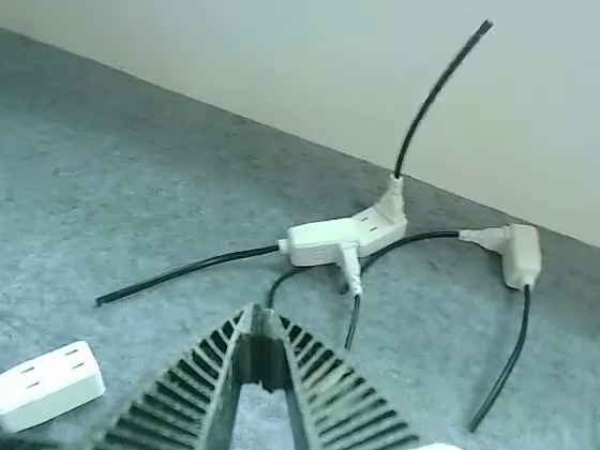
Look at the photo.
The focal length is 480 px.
<question>Find the distance between the spot at [8, 162] and the camera.</question>
<answer>39.4 cm.</answer>
<question>In this image, is the spot at [53, 95] over 80 cm away from the camera? (yes/no)</question>
<answer>No.</answer>
<question>Depth to the spot at [48, 162], please.</question>
<answer>That's 40.1 cm.</answer>
<question>Please determine whether the spot at [454, 421] is closer to the camera than the spot at [208, 169]. (yes/no)</question>
<answer>Yes.</answer>
<question>The spot at [270, 283] — depth?</question>
<answer>Maybe 34.5 cm.</answer>
<question>I'd like the distance from the camera to the spot at [65, 159].</question>
<answer>It's about 40.8 cm away.</answer>
<question>Measure the straight-line distance from the spot at [48, 162] to the spot at [208, 169].</question>
<answer>12.9 cm</answer>
